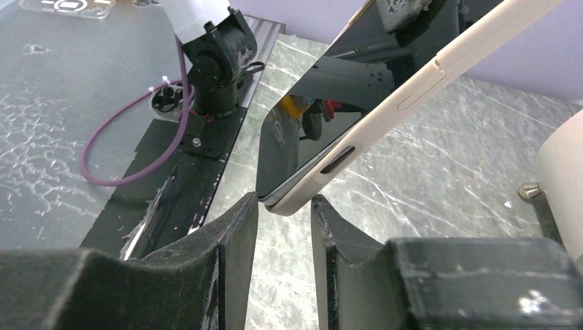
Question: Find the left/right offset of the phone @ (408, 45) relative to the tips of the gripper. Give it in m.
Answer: 0.045 m to the right.

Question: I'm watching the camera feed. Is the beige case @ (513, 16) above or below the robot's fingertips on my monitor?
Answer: Above.

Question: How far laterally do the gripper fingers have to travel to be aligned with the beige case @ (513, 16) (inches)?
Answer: 2.6 in to the right.

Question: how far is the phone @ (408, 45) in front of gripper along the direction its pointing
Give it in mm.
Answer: 19 mm.

